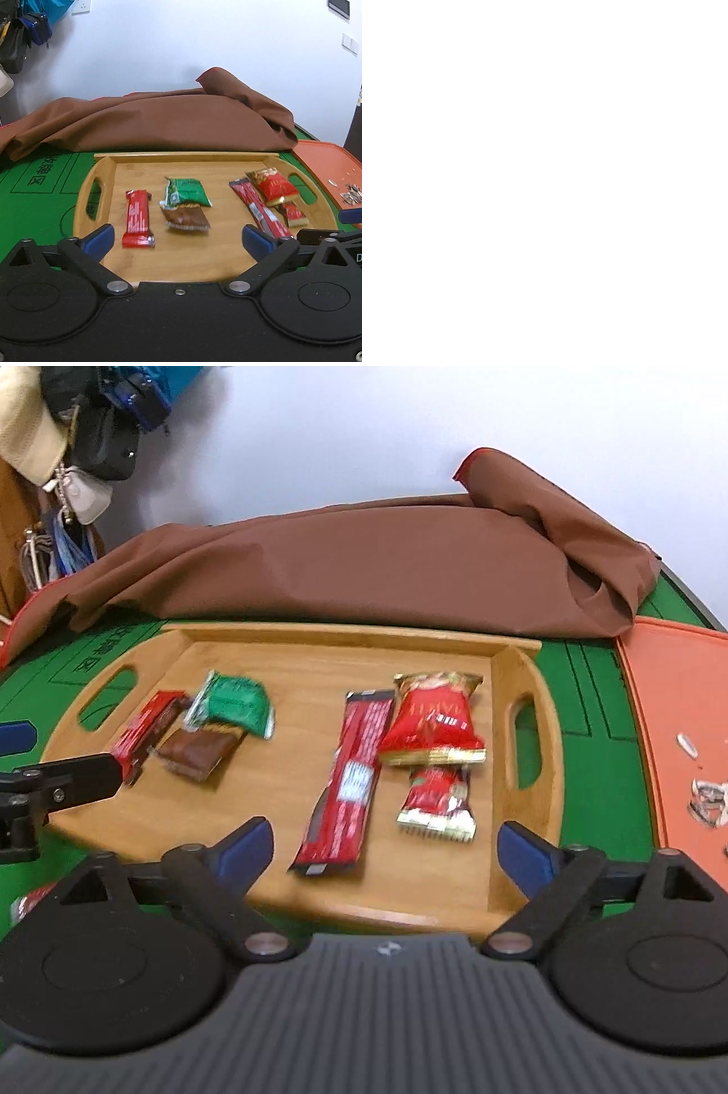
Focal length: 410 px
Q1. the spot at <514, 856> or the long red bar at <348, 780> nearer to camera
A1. The spot at <514, 856>

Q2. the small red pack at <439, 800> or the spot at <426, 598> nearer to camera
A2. The small red pack at <439, 800>

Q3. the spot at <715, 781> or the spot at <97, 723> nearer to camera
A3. The spot at <715, 781>

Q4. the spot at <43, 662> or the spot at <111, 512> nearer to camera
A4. The spot at <43, 662>

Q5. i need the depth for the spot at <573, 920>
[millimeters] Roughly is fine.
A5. 65 mm

